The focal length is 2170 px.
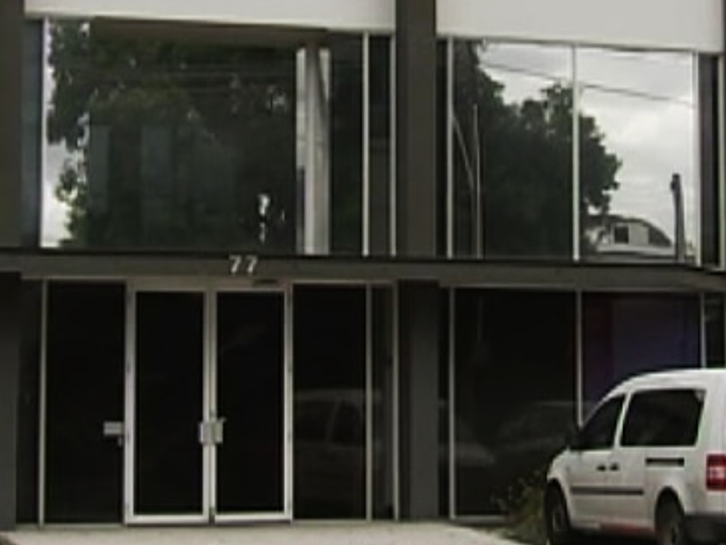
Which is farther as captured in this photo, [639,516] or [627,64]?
[627,64]

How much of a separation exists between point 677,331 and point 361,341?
3.92 meters

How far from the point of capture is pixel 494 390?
24.9m

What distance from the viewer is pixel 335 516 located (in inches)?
961

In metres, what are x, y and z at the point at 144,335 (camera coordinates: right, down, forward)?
(-2.40, 0.69, 23.80)

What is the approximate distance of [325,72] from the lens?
2487 cm

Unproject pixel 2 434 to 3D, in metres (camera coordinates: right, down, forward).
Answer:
(-3.73, 1.68, 22.53)

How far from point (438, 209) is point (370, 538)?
4093 mm

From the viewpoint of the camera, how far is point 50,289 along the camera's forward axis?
77.2ft

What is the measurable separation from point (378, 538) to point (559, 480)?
1.98 meters

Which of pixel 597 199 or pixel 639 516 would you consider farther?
pixel 597 199

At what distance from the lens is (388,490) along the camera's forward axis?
24.4m

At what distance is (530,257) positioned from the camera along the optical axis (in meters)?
24.7

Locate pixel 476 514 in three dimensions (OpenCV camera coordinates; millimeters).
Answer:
(1286, 2738, 24752)

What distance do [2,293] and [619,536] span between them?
22.4ft

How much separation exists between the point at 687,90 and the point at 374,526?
21.5ft

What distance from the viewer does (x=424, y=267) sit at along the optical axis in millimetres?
23043

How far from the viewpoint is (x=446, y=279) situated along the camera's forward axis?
2357cm

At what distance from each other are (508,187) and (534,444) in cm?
296

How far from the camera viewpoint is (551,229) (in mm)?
25038
